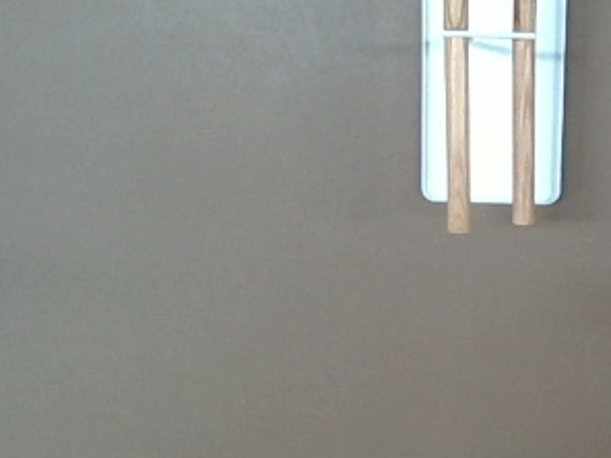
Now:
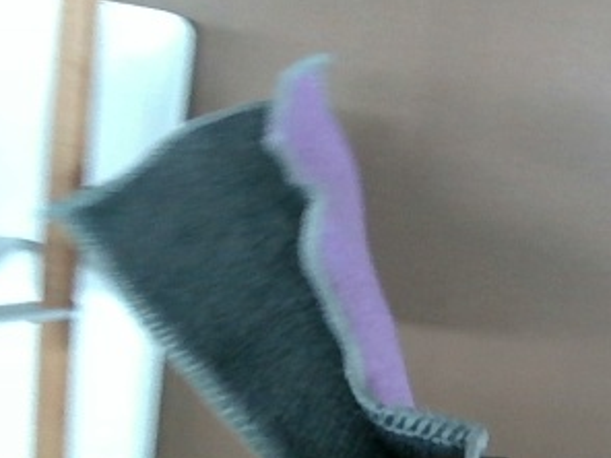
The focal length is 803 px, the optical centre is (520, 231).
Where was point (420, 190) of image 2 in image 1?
out of view
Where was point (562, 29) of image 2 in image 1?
out of view
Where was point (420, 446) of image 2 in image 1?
moved
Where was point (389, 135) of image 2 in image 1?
out of view
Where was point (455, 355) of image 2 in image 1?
out of view
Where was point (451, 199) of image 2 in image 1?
out of view
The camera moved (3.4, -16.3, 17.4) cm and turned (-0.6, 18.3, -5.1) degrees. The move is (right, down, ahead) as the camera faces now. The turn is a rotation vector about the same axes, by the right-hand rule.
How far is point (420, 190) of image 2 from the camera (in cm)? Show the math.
Same point in image 1: out of view, so can't triangulate
Depth ~ 43.0 cm
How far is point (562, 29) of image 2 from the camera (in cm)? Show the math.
Same point in image 1: out of view, so can't triangulate
Depth ~ 43.3 cm
